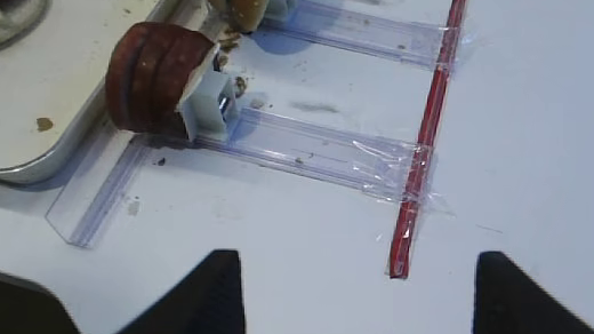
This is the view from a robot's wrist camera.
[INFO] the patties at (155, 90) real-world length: 0.06 m
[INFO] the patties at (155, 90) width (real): 0.04 m
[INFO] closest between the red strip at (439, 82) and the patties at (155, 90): the patties
